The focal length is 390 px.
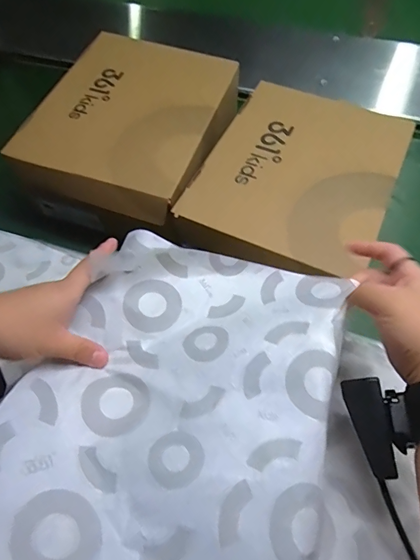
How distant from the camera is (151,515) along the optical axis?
0.24 m

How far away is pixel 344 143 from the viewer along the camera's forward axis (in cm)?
50.2

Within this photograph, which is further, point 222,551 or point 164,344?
point 164,344

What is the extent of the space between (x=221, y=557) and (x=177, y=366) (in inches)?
4.73

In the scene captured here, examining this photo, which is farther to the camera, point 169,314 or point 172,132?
point 172,132

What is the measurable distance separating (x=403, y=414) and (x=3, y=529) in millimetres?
261

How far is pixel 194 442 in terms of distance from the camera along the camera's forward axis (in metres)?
0.26

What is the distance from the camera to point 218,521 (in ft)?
0.77

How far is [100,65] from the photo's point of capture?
0.56 metres

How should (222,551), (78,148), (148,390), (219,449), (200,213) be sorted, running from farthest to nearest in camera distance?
(78,148)
(200,213)
(148,390)
(219,449)
(222,551)

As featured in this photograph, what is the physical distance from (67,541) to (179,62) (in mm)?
591

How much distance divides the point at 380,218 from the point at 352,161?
8.4 centimetres

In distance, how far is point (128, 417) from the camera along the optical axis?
0.906 feet

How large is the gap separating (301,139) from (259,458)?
415 millimetres

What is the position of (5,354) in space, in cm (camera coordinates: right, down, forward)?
(-14.4, 5.2, 27.4)

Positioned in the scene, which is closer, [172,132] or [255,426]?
[255,426]

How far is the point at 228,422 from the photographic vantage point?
27.0cm

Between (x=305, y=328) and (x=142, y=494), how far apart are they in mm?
159

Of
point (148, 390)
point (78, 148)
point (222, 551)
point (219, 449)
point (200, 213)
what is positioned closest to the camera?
point (222, 551)

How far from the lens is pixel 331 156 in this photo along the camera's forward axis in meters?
0.50

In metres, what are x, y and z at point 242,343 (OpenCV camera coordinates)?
(0.025, 0.048, 0.302)

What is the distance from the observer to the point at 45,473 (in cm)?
23.7

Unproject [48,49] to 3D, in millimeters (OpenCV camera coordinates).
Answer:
(-407, -581, 953)
